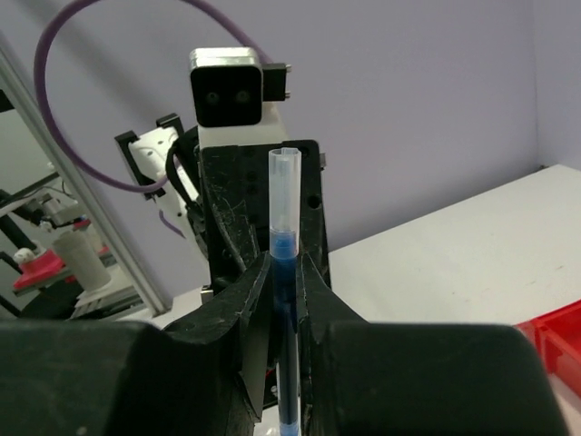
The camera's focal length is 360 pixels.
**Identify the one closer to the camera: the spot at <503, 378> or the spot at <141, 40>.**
The spot at <503, 378>

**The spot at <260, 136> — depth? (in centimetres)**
22.7 cm

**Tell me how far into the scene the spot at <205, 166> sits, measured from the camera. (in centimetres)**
20.2 cm

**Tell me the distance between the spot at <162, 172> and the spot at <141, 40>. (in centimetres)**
33.2 cm

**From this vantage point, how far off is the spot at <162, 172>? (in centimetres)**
45.3 cm

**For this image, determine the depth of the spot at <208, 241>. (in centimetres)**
20.7 cm

